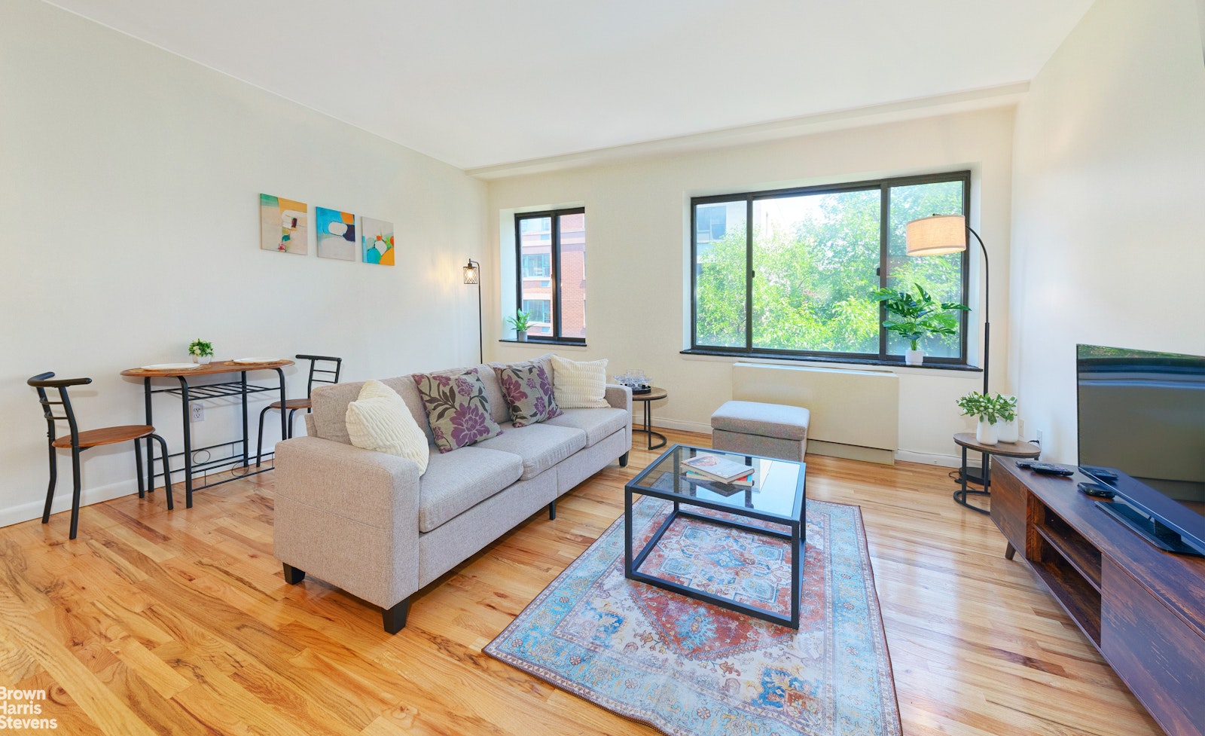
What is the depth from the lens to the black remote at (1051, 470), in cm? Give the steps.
Edges: (1029, 466), (1074, 473)
Physical size across the line of sight: about 19.4 cm
Apparent size = sqrt((1074 - 1029)^2 + (473 - 466)^2) = 46 px
Focal length: about 490 px
Distance = focal length * physical size / apparent size = 490 * 19.4 / 46 = 206.7 cm
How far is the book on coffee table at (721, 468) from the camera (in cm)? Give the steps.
Edges: (681, 461), (753, 472)
Physical size across the line of sight: about 36.5 cm
Apparent size = sqrt((753 - 681)^2 + (472 - 461)^2) = 73 px
Distance = focal length * physical size / apparent size = 490 * 36.5 / 73 = 245.0 cm
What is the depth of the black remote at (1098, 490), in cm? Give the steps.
Edges: (1077, 487), (1114, 494)
Physical size across the line of sight: about 14.1 cm
Apparent size = sqrt((1114 - 1077)^2 + (494 - 487)^2) = 38 px
Distance = focal length * physical size / apparent size = 490 * 14.1 / 38 = 181.8 cm
